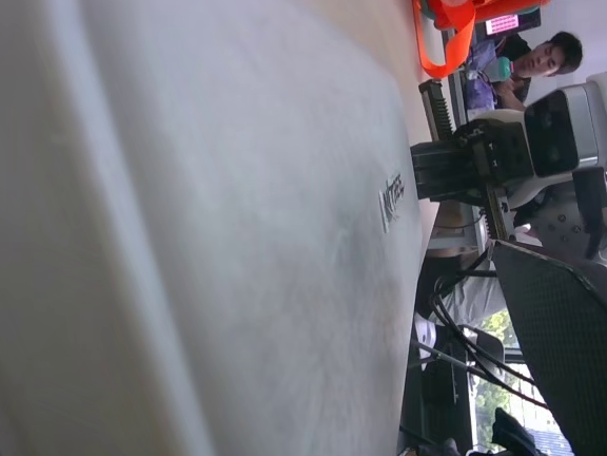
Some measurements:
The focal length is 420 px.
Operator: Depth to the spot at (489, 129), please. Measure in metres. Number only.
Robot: 0.239
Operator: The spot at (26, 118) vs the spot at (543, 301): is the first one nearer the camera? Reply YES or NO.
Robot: YES
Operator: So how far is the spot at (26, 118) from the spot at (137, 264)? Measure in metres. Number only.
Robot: 0.024
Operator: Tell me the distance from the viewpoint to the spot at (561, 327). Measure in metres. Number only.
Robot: 0.072
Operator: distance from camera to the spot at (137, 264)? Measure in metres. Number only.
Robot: 0.054
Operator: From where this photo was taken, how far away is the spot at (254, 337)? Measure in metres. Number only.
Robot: 0.074
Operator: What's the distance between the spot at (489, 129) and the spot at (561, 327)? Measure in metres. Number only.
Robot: 0.193
